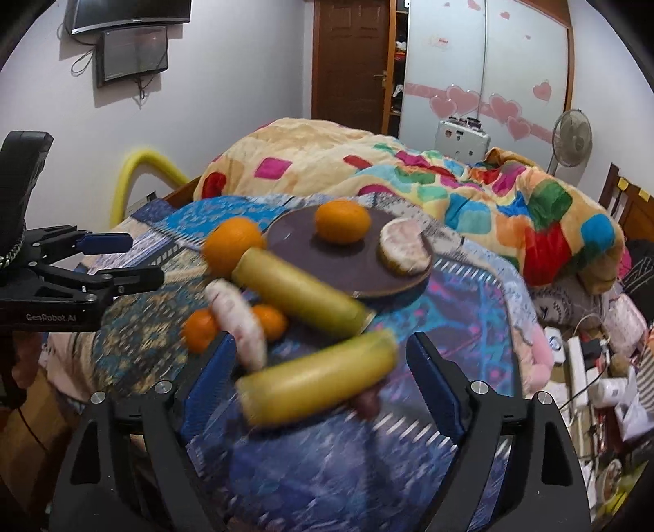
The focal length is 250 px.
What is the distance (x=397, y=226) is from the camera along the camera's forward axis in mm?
296

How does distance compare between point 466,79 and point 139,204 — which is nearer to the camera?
point 139,204

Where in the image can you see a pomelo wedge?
[404,249]

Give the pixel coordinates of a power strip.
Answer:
[580, 368]

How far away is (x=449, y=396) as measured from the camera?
67 mm

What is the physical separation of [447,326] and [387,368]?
9.4 cm

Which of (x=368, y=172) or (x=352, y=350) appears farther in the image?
(x=368, y=172)

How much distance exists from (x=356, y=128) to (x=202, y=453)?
9.215 feet

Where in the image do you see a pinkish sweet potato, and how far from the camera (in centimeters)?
(237, 327), 15.3 centimeters

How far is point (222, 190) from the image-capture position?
2.287 feet

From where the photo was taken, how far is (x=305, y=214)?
13.45 inches

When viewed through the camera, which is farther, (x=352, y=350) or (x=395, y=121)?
(x=395, y=121)

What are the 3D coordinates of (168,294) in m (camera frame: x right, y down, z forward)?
(-0.161, 0.024, 0.235)

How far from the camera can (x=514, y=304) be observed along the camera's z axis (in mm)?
390

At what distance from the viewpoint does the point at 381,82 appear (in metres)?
1.933

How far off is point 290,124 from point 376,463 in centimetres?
92.9

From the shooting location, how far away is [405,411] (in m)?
0.153

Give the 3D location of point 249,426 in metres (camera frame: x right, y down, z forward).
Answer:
(-0.046, 0.102, 0.139)

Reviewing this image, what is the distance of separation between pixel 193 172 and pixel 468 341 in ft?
5.452

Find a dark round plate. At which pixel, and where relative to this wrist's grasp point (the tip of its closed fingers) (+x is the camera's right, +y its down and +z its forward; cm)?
(294, 241), offset (-3.1, -7.2, 17.1)
